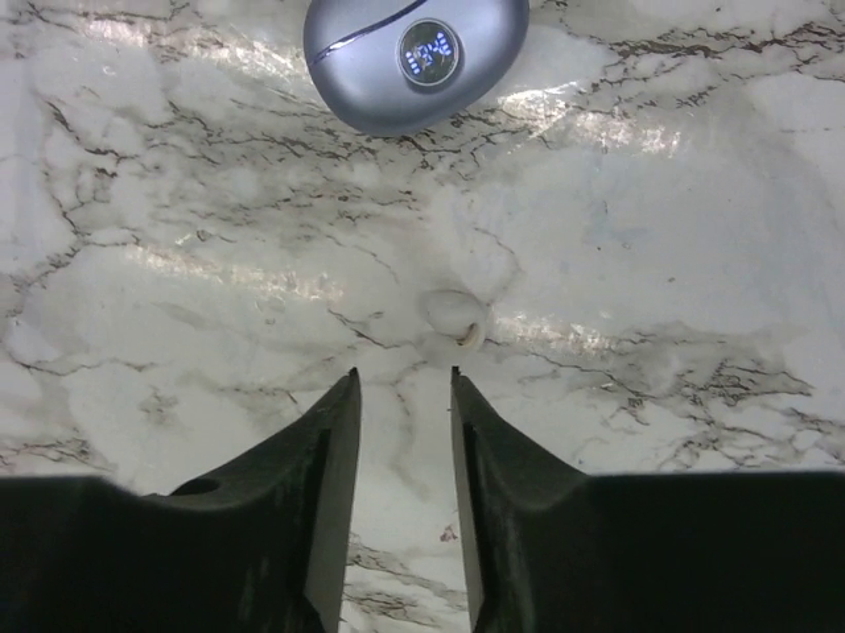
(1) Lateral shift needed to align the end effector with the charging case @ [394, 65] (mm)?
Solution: left 2 mm
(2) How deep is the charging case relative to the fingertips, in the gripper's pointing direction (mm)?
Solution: 59 mm
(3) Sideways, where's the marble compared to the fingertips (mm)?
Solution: left 68 mm
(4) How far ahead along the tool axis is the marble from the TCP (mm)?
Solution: 55 mm
